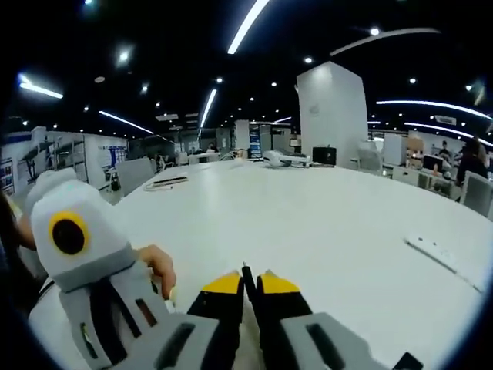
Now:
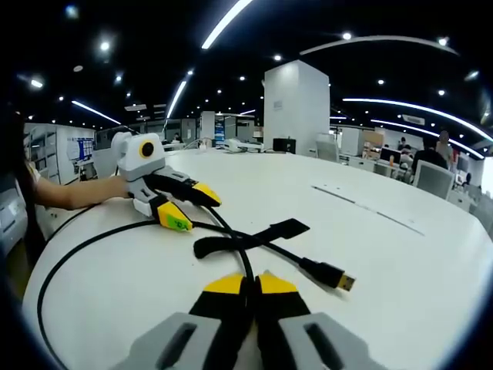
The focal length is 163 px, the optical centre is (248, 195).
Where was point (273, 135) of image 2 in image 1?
[312, 143]
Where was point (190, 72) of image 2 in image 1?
[219, 80]
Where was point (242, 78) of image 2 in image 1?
[274, 84]
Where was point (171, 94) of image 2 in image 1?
[202, 103]
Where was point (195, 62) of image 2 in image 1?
[222, 68]
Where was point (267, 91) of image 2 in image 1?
[301, 97]
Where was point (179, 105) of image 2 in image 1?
[212, 115]
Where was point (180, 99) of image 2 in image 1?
[212, 108]
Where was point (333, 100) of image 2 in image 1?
[368, 104]
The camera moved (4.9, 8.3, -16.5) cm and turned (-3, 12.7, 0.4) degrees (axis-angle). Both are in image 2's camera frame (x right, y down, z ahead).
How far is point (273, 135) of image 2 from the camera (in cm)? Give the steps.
Same point in image 1: (312, 143)
Lens distortion: too large to triangulate
Estimated depth ≈ 303.7 cm
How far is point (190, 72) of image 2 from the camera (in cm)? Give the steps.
Same point in image 1: (219, 80)
Lens distortion: too large to triangulate
Estimated depth ≈ 286.7 cm
